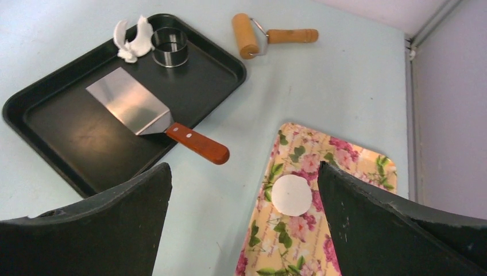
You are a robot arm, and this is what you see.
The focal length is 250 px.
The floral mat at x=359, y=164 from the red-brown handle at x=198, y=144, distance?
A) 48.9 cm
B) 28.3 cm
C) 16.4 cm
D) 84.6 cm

B)

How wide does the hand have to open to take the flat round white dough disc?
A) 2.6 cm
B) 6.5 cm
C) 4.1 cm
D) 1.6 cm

B)

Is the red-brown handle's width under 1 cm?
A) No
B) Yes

A)

